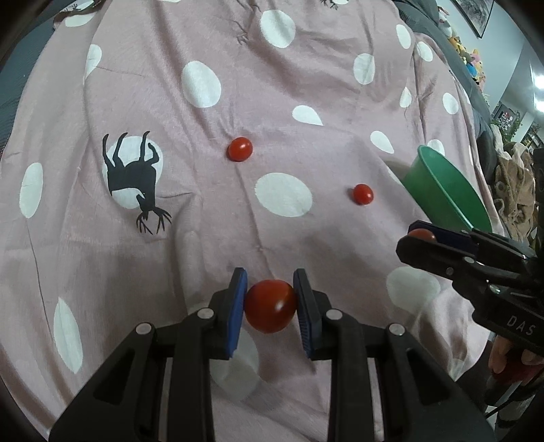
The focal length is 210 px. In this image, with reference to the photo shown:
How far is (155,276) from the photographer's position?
5.93 inches

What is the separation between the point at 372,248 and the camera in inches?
8.51

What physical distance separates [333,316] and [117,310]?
0.160 meters

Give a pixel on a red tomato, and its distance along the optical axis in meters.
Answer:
(270, 306), 0.097 meters

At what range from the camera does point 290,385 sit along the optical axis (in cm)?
10.1

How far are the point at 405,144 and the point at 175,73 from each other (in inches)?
20.53

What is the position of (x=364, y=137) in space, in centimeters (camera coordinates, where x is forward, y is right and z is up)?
(39.8, 20.3, 18.8)

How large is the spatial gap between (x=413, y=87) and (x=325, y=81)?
33.8 cm

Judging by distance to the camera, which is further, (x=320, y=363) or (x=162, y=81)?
(x=162, y=81)

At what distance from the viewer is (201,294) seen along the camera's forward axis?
12.9cm

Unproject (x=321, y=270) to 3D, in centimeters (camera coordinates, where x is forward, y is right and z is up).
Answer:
(19.0, 4.7, -4.5)

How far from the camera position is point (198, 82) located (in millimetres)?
213

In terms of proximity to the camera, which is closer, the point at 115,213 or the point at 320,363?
the point at 320,363

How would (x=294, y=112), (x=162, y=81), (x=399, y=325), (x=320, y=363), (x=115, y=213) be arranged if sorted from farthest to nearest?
(x=294, y=112), (x=162, y=81), (x=115, y=213), (x=320, y=363), (x=399, y=325)

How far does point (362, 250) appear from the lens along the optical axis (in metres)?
0.213

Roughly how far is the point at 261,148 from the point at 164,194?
0.533 feet

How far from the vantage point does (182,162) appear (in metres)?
0.182

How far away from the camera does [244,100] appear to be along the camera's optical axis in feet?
0.865

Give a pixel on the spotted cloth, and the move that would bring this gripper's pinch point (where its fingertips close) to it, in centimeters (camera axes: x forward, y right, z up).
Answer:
(306,85), offset (17.3, 6.0, 27.4)
